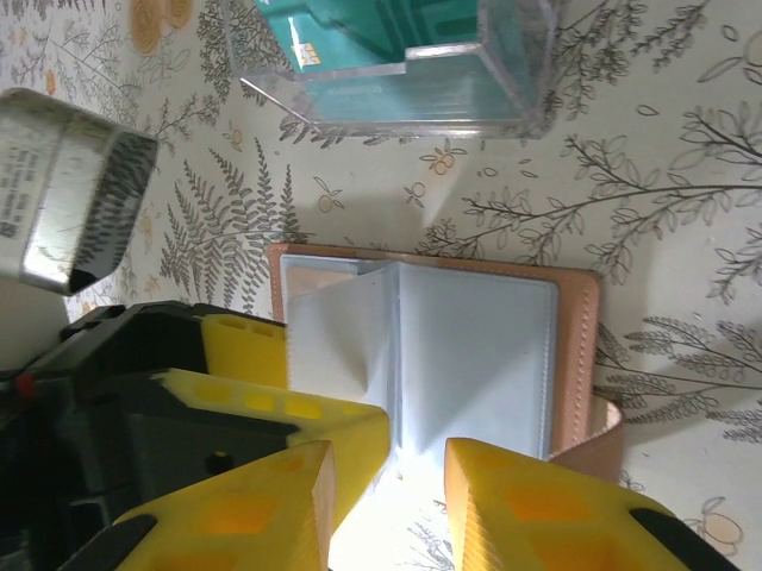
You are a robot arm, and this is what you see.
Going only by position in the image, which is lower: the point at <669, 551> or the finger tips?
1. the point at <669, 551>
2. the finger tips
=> 1. the point at <669, 551>
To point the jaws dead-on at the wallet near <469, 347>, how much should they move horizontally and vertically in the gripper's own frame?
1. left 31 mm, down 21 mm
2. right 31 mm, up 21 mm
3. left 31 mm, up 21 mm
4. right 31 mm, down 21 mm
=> 4. right 31 mm, down 21 mm
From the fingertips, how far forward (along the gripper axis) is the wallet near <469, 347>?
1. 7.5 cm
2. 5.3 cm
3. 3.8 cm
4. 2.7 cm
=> 1. 7.5 cm
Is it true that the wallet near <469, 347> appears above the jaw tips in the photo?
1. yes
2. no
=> 1. yes
